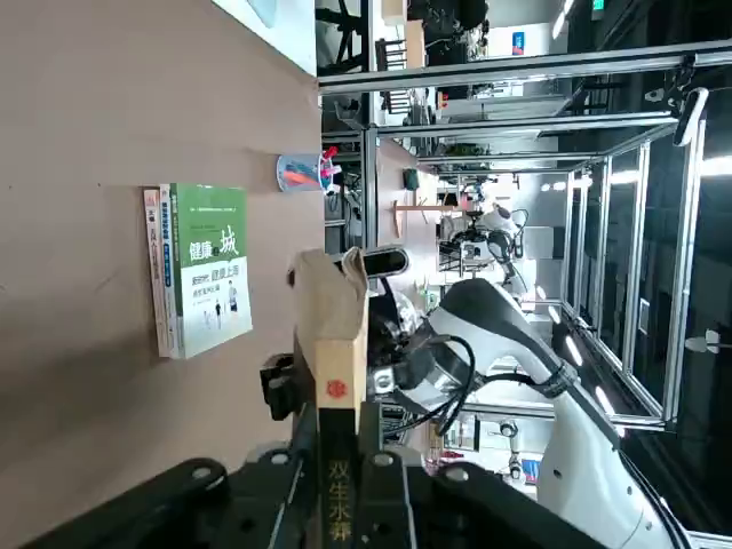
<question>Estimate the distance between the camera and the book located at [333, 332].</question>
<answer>12.1cm.</answer>
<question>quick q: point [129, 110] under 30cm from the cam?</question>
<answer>Nope.</answer>
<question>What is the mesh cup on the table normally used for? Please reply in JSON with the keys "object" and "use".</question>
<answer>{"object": "mesh cup", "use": "holding pens and other stationery"}</answer>
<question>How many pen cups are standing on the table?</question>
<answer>One</answer>
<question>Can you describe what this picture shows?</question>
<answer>A sideways view from a gripper holding a book with yellow lettering on its dark spine, with a small stack of books and a cup of pens on a brown table, and white robot arms and metal frames in the background.</answer>
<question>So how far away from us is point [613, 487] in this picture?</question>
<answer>49.1cm.</answer>
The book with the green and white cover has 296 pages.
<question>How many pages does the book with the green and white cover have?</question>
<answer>296 pages</answer>
